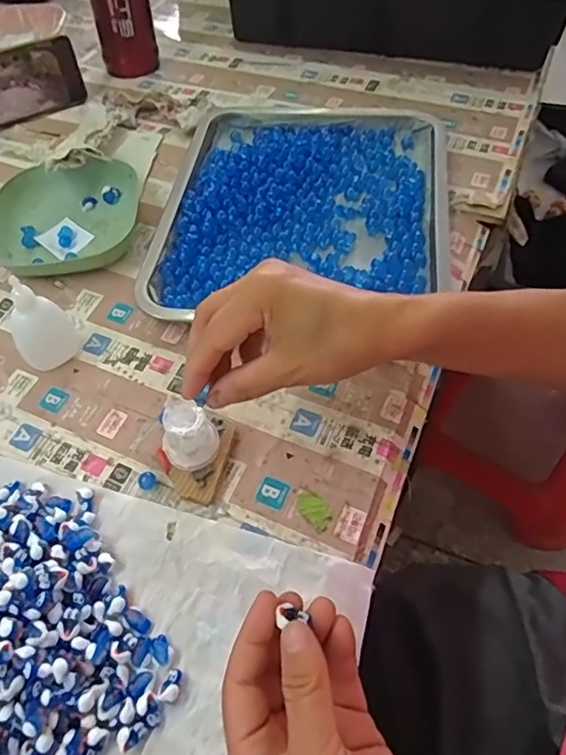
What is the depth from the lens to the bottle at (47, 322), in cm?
44.3
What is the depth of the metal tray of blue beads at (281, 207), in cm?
54.2
